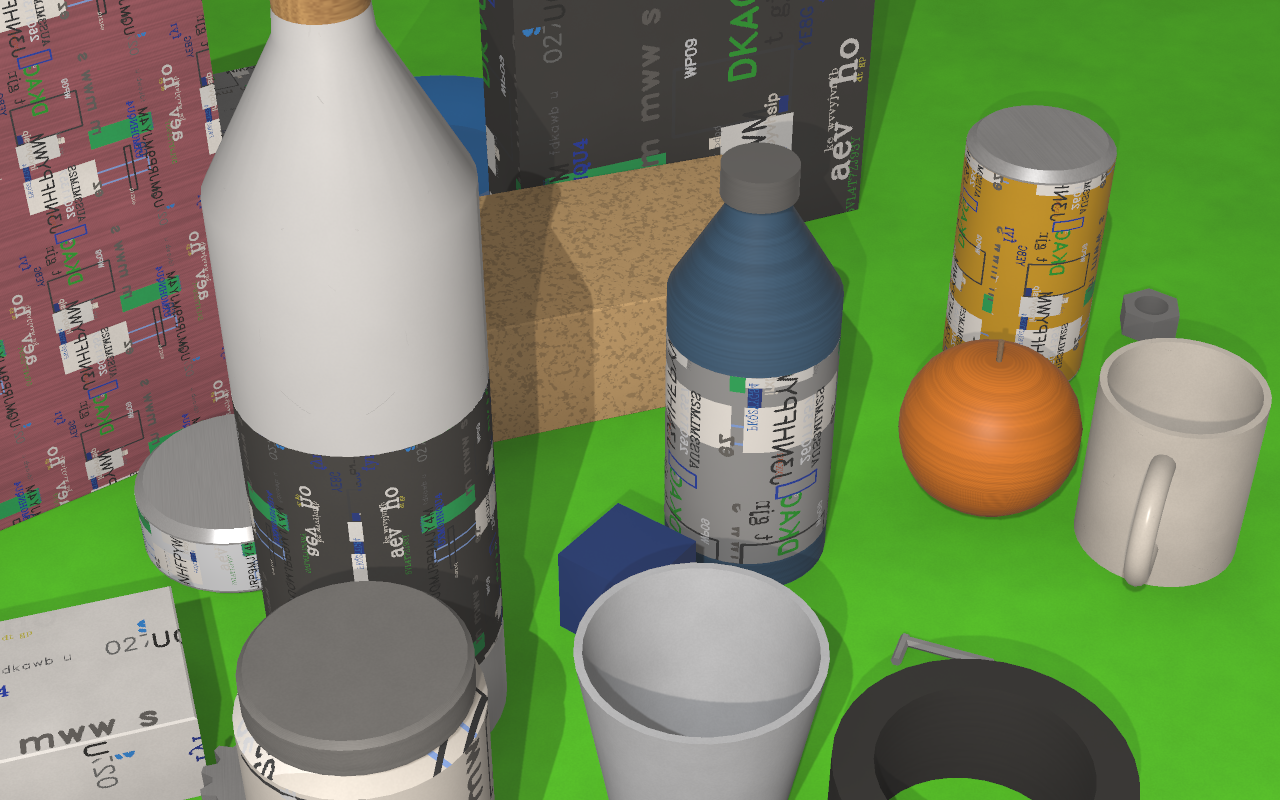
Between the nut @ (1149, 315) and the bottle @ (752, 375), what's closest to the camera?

the bottle

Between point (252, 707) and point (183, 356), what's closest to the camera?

point (252, 707)

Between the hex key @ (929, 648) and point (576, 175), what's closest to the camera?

the hex key @ (929, 648)

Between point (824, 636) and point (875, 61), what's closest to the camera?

point (824, 636)

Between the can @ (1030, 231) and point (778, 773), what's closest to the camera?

point (778, 773)

